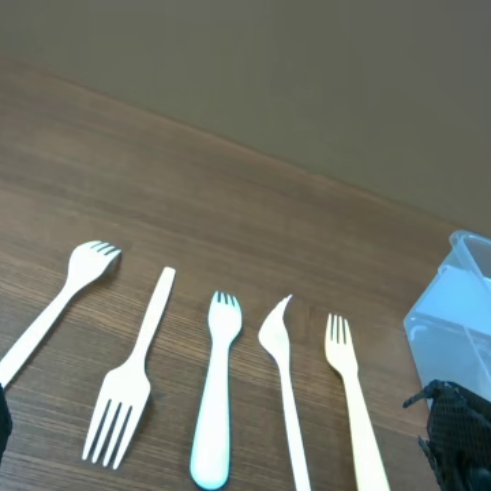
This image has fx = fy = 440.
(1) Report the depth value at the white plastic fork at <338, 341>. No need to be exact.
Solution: 359 millimetres
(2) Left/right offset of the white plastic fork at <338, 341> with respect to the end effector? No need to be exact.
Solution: 96 millimetres to the right
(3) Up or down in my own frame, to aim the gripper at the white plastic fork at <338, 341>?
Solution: down
